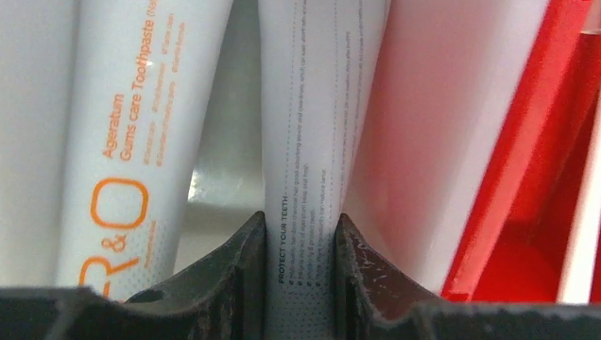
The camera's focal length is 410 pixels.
Operator: As seen in the photo, which lies farther from the camera: the surface at [177, 11] or the surface at [527, 202]?
Robot: the surface at [527, 202]
Operator: Checking: how far is the surface at [565, 336] from the surface at [95, 133]?
Robot: around 136mm
Operator: What is the depth value of the surface at [188, 21]?
Robot: around 129mm
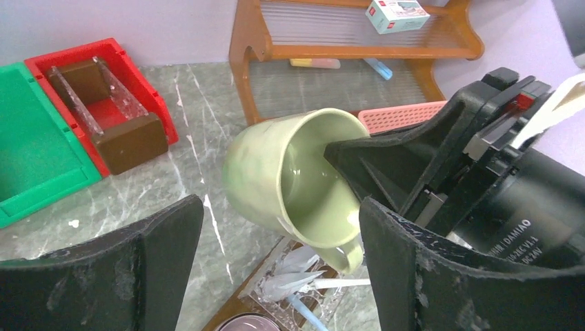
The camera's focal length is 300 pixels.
Operator: As seen in the photo, which lies farther from the camera: the surface at [435, 307] or the surface at [428, 140]?
Robot: the surface at [428, 140]
Operator: Checking: how far is the surface at [329, 46] from the surface at [407, 40]?
Robot: around 190mm
Operator: What is the depth value of the surface at [567, 189]?
Robot: around 122mm
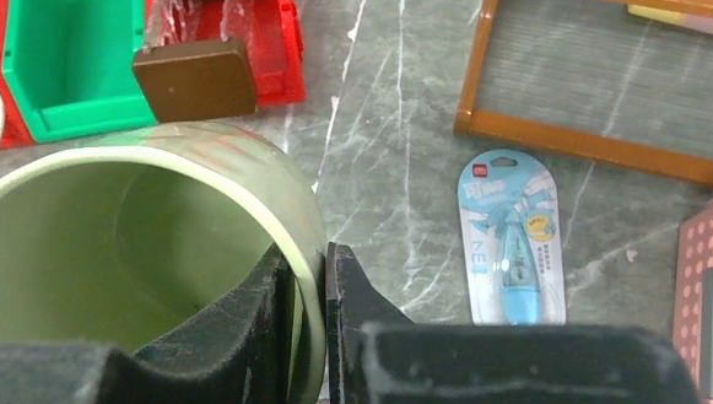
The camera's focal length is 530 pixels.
Operator: As seen in the photo, which lies farther from the camera: the surface at [73, 113] or the surface at [181, 356]?
Robot: the surface at [73, 113]
Operator: Checking: how far is the surface at [423, 47] from the surface at [668, 181]?
Robot: around 236mm
Operator: What is the depth value of the surface at [333, 170]?
Robot: around 460mm
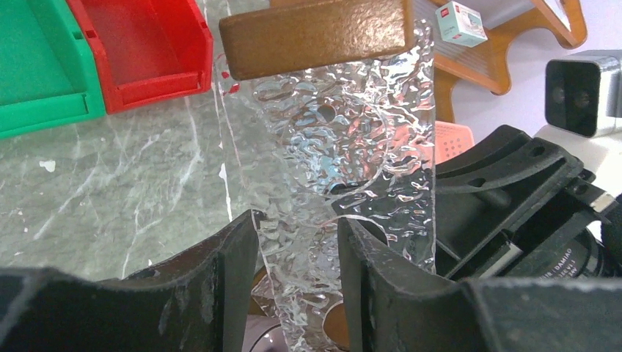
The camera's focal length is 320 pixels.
Operator: As seen in the photo, which lies farther from the camera: the surface at [519, 28] or the surface at [348, 122]?
Robot: the surface at [519, 28]
Operator: Checking: how far is the surface at [45, 242] from the surface at [348, 122]?
Robot: around 321mm
Operator: What is the depth value of the surface at [339, 163]?
Robot: around 124mm
